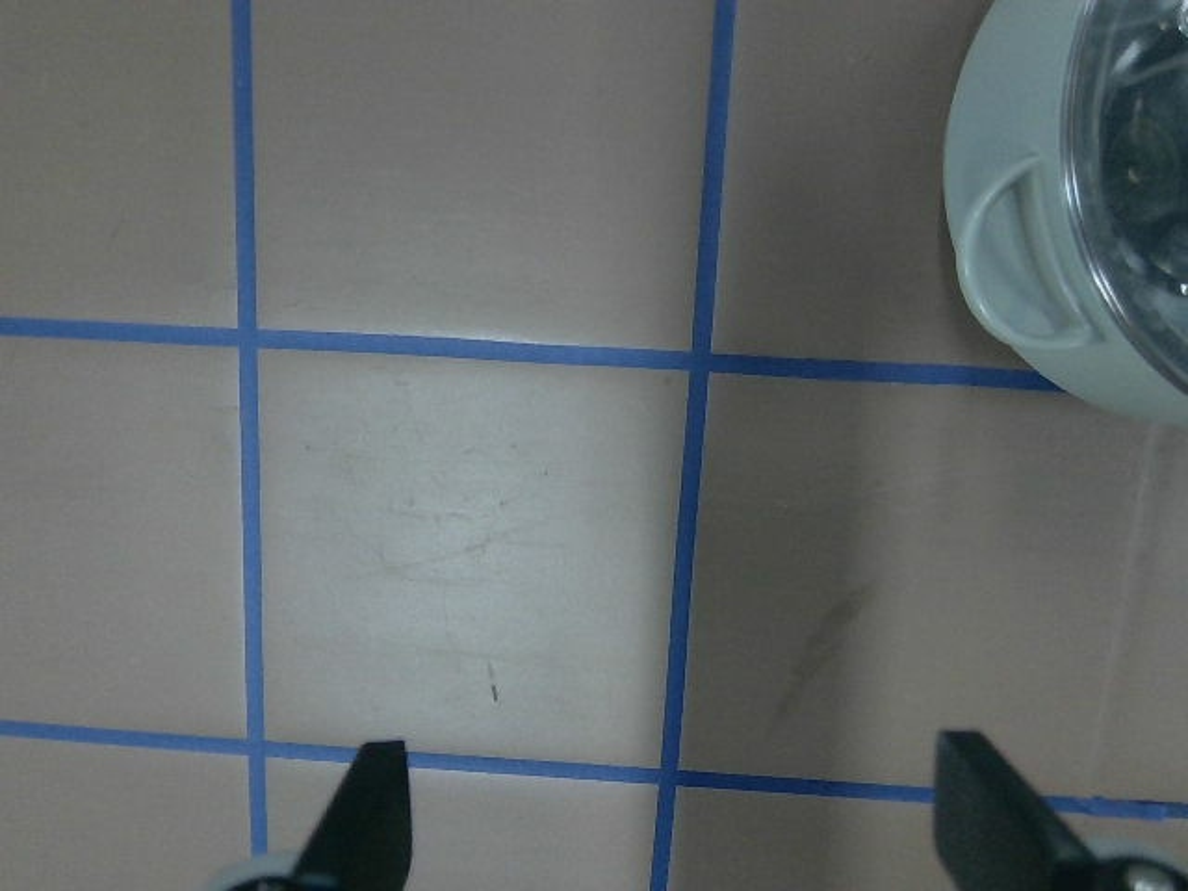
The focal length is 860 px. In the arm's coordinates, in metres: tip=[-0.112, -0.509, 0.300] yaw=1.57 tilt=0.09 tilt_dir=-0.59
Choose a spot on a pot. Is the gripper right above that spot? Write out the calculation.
Pot: pixel (1012, 279)
Where the gripper would land: (649, 455)
Offset right in the image ≈ 0.143 m
Offset up in the image ≈ 0.089 m
Image right, in the arm's axes = (cos(yaw), sin(yaw)) = (cos(1.57), sin(1.57)) = (0.001, 1.000)
Image up, in the arm's axes = (-sin(yaw), cos(yaw)) = (-1.000, 0.001)
Move = offset right · image right + offset up · image up = 0.143 · (0.001, 1.000) + 0.089 · (-1.000, 0.001) = (-0.089, 0.143) m
Target = tip + move = (-0.112, -0.509) + (-0.089, 0.143) = (-0.201, -0.366) m
Length of the move = √((-0.089)² + 0.143²) = 0.168 m
Lined up (within 0.02 m)? 0.168 ≥ 0.02, so no
